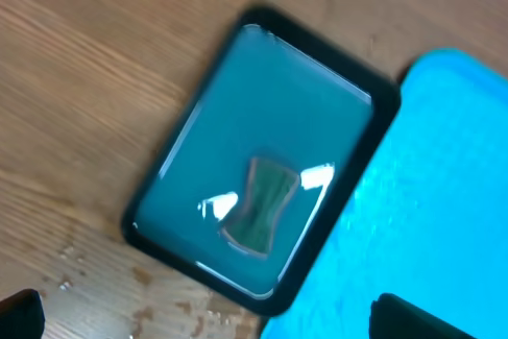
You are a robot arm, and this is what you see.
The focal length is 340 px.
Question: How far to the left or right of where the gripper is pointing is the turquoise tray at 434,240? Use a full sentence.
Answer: The side-to-side move that centers the gripper on the turquoise tray at 434,240 is 10.0 inches right.

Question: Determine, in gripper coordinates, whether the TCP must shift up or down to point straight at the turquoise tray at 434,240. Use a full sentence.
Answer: For pointing at the turquoise tray at 434,240, the required vertical shift in the gripper frame is down.

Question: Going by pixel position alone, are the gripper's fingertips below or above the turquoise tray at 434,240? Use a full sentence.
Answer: The gripper's fingertips appear below the turquoise tray at 434,240 in the photo.

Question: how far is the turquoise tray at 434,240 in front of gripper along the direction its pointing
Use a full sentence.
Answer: In the gripper's forward direction, the gap from the tips to the turquoise tray at 434,240 measures 9.6 inches.

